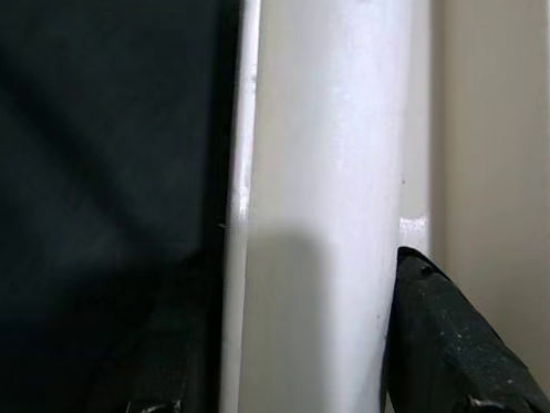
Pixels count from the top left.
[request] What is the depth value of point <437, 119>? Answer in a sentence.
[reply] The range from the camera to point <437, 119> is 12.3cm.
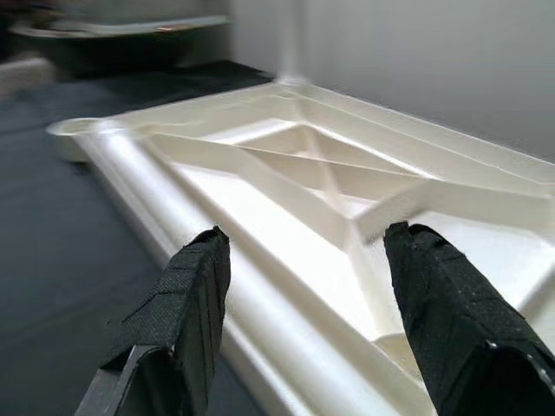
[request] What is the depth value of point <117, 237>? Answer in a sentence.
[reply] The range from the camera to point <117, 237> is 29.5cm.
